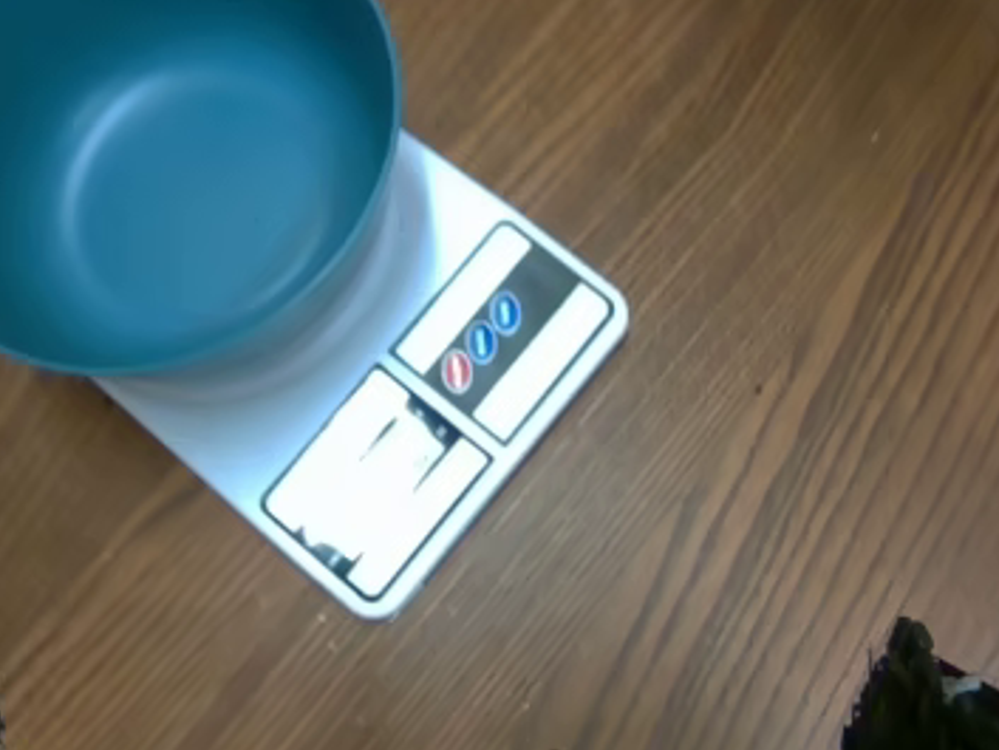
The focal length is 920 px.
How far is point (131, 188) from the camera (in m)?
0.350
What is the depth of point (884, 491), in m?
0.329
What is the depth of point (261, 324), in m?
0.264
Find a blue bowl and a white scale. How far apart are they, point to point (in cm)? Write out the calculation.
Blue bowl: pixel (142, 134), depth: about 35.5 cm
White scale: pixel (357, 434), depth: about 33.6 cm
Gap across the image: about 14.3 cm
Depth gap = 35.5 - 33.6 = 1.9 cm
Distance = sqrt(gap across the image^2 + depth gap^2) = sqrt(14.3^2 + 1.9^2) = 14.4 cm
